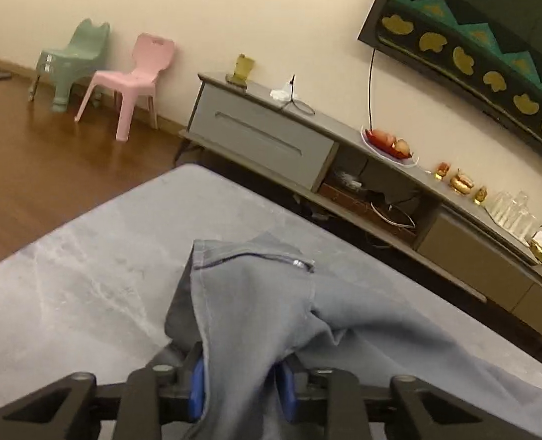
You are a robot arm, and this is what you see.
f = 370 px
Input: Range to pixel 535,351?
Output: 153.8 centimeters
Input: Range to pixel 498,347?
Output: 54.7 centimeters
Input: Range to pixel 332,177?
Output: 168.6 centimeters
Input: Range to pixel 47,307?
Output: 27.4 centimeters
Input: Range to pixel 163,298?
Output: 34.5 centimeters
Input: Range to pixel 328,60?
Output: 170.6 centimeters
